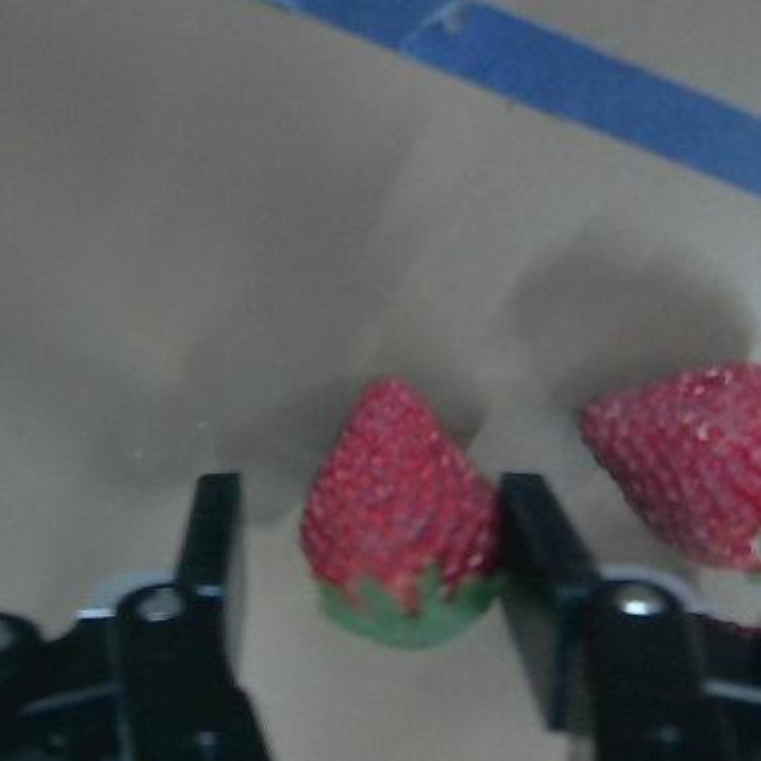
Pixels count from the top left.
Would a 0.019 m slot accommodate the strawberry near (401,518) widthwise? nope
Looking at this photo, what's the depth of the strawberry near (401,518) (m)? 0.132 m
